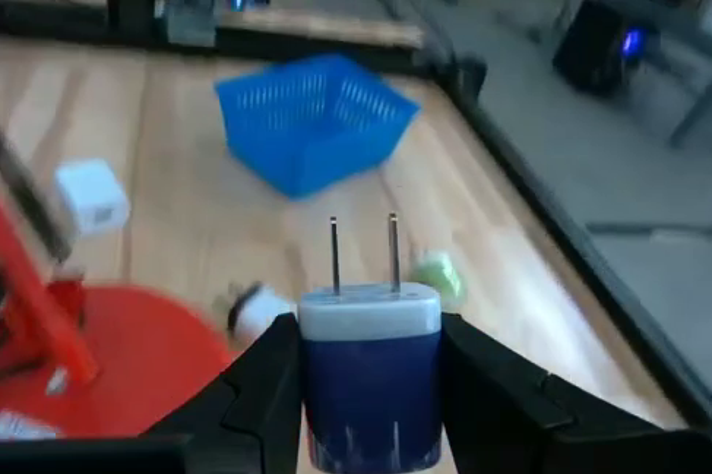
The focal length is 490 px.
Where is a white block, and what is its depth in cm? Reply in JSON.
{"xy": [94, 198], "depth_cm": 32.5}
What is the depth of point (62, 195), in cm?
32.6
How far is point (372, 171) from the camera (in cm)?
45.1
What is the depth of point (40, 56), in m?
0.48
